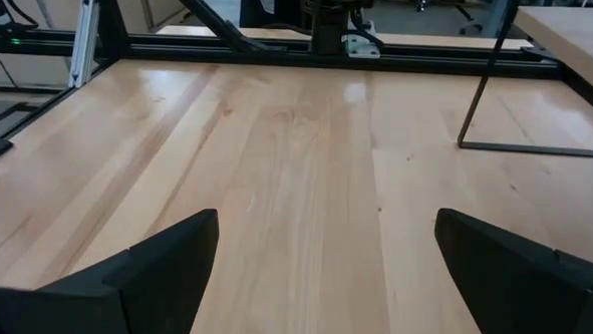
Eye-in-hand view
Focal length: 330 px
Operator: Which of these two is further from the camera: pixel (102, 6), pixel (122, 203)?
(A) pixel (122, 203)
(B) pixel (102, 6)
Robot: (B) pixel (102, 6)
Operator: How far does the camera sit from pixel (517, 22)?
(A) 10 in
(B) 7 in
Robot: (A) 10 in
Operator: Which is at a greater distance from the camera, pixel (279, 296) or pixel (182, 313)?
(A) pixel (182, 313)
(B) pixel (279, 296)
Robot: (B) pixel (279, 296)
Operator: Is pixel (404, 234) more than 4 in from where the picture was taken?
(A) No
(B) Yes
Robot: (B) Yes
